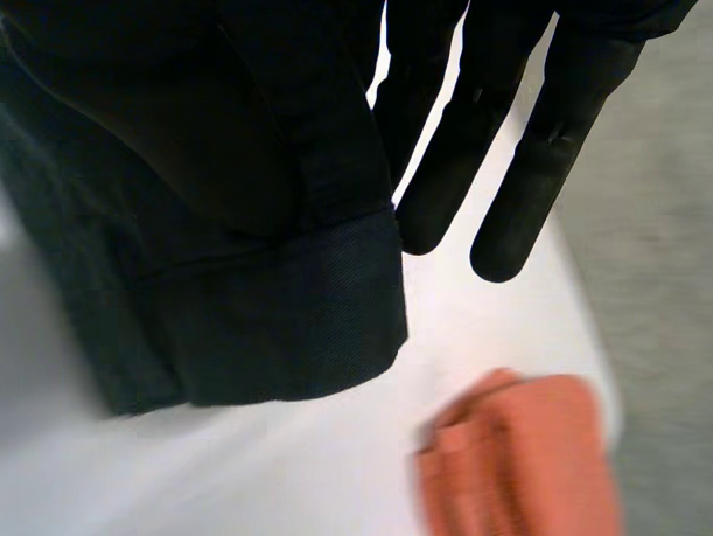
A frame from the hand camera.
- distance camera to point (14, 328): 19.0 centimetres
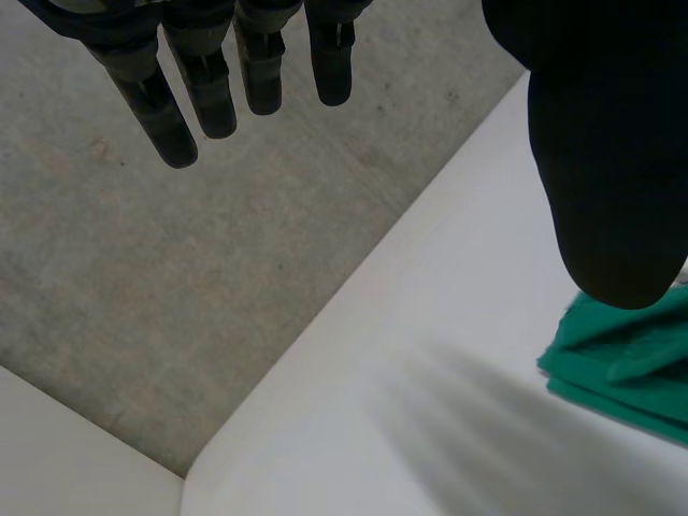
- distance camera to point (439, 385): 34.4 centimetres
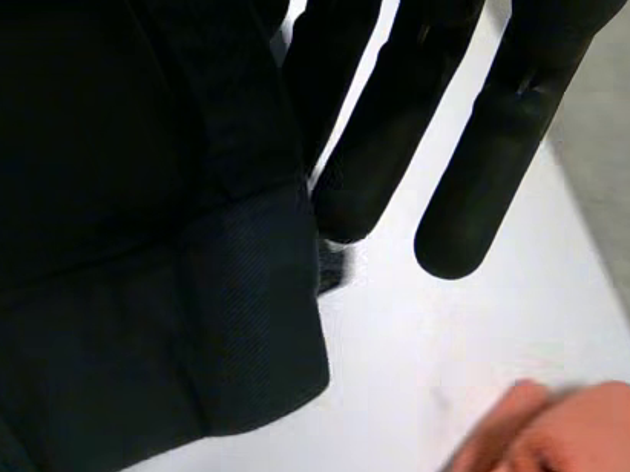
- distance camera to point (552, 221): 58.8 centimetres
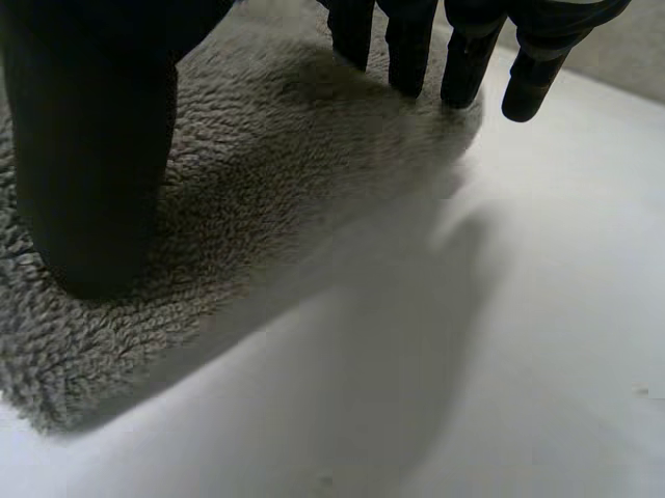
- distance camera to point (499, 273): 17.7 centimetres
